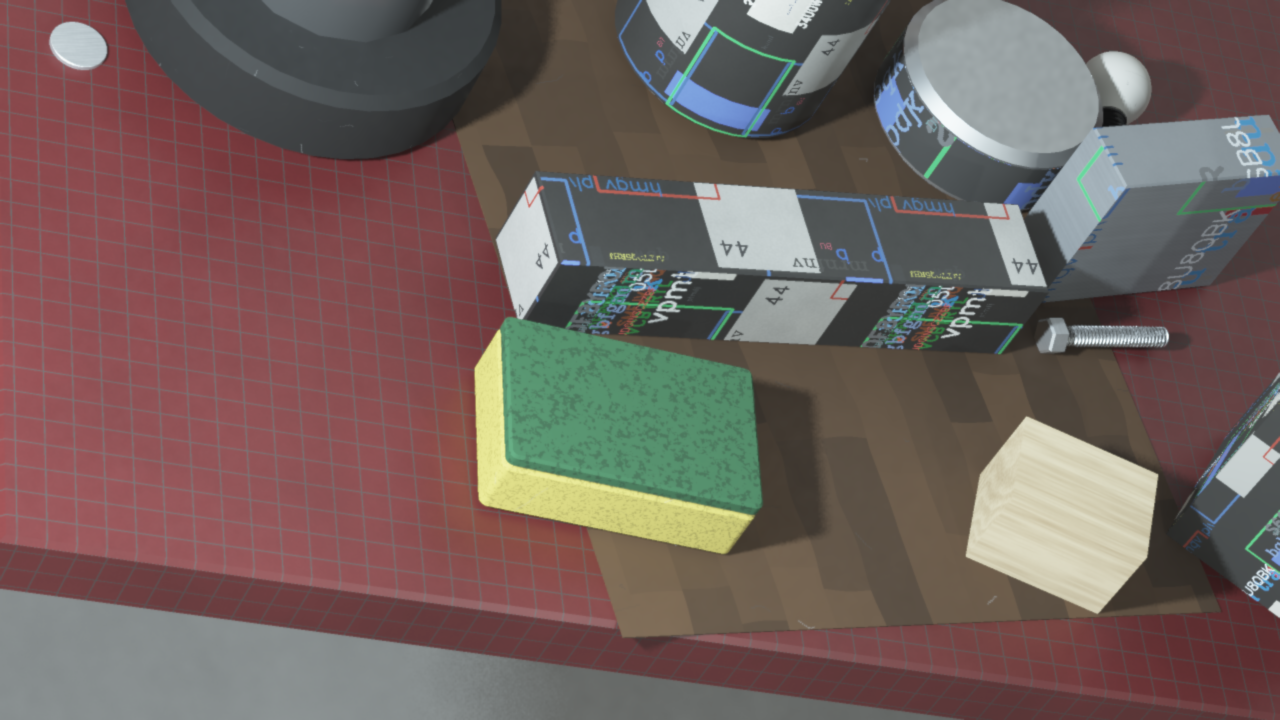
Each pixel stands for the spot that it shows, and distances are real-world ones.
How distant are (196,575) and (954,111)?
376 millimetres

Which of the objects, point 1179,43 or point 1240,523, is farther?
point 1179,43

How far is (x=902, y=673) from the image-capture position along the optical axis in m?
1.408

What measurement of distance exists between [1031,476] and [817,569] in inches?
3.29

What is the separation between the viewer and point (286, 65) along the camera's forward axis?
4.617 ft

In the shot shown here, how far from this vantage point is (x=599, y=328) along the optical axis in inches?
56.52

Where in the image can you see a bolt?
(1097, 336)

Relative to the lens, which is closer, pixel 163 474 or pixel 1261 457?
pixel 163 474

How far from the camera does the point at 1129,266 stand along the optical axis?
60.66 inches

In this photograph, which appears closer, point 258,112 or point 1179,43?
point 258,112

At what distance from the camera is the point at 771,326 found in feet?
4.792

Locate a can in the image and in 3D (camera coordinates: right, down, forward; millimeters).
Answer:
(985, 100), at (131, -98, 1541)

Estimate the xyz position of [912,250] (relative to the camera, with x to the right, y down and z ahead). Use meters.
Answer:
(0.098, -0.039, 1.469)

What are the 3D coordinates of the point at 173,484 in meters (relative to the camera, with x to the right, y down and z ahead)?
(-0.152, 0.041, 1.326)

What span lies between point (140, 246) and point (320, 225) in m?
0.070

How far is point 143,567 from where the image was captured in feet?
4.289

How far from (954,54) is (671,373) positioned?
0.728 feet

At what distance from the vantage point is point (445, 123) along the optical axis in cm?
146.0

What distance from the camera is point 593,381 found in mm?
1382
